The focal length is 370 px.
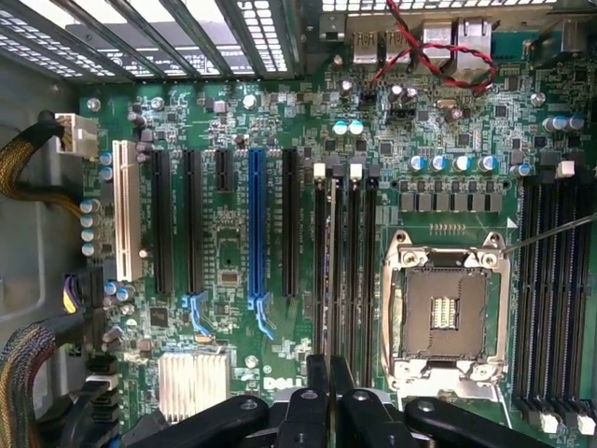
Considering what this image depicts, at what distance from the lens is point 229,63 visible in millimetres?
204

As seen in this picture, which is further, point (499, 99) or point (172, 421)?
point (172, 421)

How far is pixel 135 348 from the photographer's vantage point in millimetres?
245

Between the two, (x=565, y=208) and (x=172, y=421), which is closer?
(x=565, y=208)

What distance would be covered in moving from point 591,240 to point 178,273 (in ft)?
0.841

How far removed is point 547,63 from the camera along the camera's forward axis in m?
0.205

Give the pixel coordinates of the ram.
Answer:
(329, 271)

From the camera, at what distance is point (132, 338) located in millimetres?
245

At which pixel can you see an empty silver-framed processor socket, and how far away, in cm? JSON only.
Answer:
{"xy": [448, 313], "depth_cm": 22.8}

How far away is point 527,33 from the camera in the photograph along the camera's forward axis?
201 mm

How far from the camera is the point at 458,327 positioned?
0.228 meters

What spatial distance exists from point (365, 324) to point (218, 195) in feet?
0.404

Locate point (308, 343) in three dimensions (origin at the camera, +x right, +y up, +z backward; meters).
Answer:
(0.007, -0.075, -0.237)

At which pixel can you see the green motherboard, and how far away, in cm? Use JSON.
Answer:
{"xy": [234, 122], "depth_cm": 22.9}

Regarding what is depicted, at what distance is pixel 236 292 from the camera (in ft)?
0.779

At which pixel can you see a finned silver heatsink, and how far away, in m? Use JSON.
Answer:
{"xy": [193, 383], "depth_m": 0.234}

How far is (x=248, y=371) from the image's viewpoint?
0.241m

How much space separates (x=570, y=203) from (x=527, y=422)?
13.3 cm

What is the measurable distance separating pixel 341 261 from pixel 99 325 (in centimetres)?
16.1

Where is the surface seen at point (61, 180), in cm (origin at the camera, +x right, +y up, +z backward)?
(-14.9, 3.0, -22.9)
